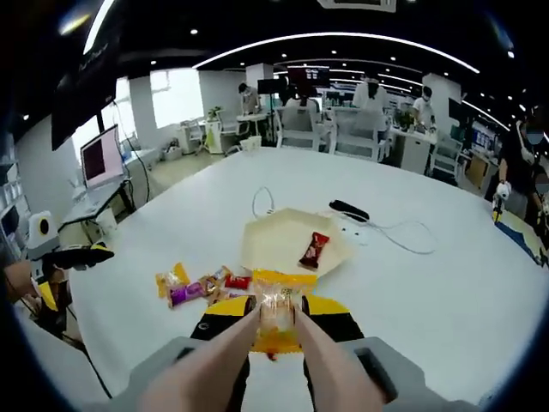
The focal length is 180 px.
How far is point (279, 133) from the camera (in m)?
1.938
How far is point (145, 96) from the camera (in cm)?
298.2
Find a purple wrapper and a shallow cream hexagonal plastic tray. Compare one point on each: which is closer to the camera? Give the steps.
Purple wrapper: pixel (182, 293), depth: about 26.5 cm
Shallow cream hexagonal plastic tray: pixel (277, 239), depth: about 39.0 cm
Depths: 26.5 < 39.0
Closer to the camera: purple wrapper
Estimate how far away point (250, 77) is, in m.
4.955
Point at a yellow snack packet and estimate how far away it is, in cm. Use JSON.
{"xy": [277, 291], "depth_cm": 11.8}
